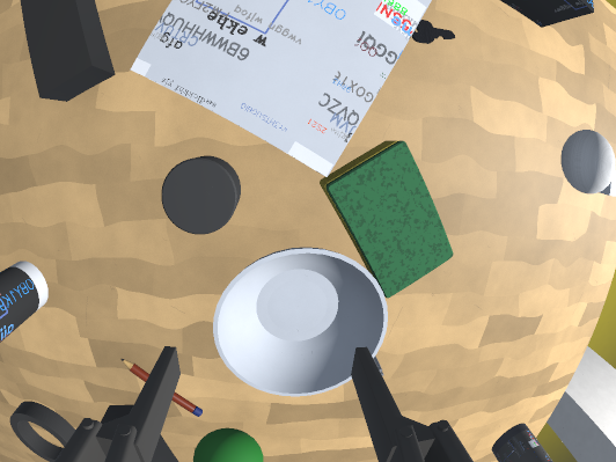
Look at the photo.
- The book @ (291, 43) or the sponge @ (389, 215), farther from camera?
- The sponge, by depth.
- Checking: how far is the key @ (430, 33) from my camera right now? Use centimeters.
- The depth is 19.8 cm.
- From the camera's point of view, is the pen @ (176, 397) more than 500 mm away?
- no
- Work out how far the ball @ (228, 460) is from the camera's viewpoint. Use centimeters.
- It's roughly 22.0 cm from the lens.
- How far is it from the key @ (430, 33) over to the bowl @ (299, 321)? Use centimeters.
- Close to 23.9 cm.
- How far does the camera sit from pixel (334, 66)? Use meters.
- Approximately 0.169 m.
